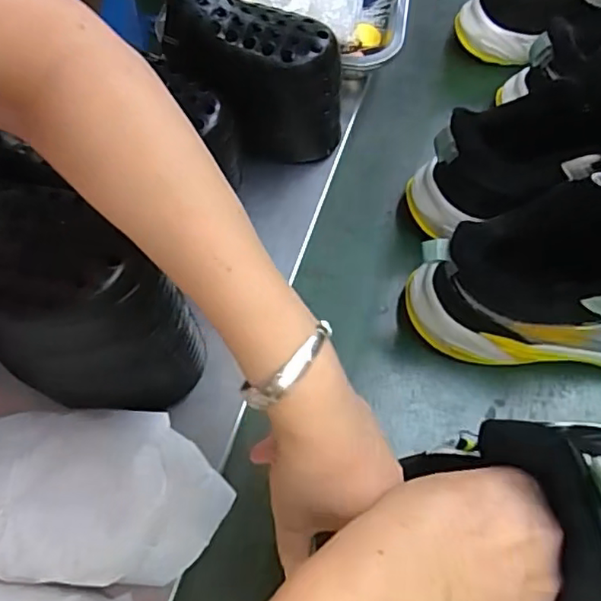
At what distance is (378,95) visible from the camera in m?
0.59

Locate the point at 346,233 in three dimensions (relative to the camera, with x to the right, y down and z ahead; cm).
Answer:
(4.2, -6.7, 54.2)

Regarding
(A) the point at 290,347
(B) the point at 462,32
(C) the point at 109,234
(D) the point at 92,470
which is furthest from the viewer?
(B) the point at 462,32

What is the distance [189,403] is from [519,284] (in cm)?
26.0

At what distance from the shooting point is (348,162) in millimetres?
547

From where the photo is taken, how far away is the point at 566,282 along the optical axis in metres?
0.39

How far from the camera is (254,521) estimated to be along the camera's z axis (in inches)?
17.82

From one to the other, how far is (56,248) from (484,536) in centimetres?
26.0

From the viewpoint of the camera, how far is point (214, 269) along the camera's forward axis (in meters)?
0.25

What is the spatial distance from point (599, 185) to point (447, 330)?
0.15m

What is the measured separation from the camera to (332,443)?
0.29 m

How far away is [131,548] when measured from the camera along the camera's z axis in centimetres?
36.4

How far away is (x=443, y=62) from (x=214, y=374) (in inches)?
16.62

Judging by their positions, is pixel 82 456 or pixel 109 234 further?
pixel 82 456

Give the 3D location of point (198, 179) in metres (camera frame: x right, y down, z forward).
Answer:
(-0.047, -0.055, 0.247)

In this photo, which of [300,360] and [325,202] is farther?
[325,202]

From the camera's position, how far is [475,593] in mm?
287

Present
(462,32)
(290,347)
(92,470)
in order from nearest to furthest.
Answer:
(290,347)
(92,470)
(462,32)

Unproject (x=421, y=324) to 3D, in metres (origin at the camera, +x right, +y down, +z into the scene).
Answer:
(0.095, 0.014, 0.482)

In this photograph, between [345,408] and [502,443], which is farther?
[502,443]

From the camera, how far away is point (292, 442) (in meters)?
0.29

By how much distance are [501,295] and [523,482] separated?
0.431ft

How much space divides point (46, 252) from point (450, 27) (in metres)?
0.53
